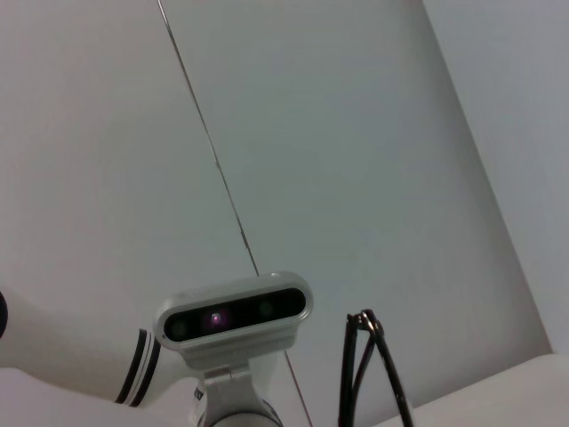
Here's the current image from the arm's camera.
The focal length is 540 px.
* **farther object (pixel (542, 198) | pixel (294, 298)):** Pixel (542, 198).
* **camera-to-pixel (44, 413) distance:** 25.8 in.
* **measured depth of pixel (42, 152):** 26.3 in.
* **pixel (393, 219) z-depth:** 29.4 in.
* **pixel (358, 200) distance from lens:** 29.0 in.
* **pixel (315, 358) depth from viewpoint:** 28.3 in.
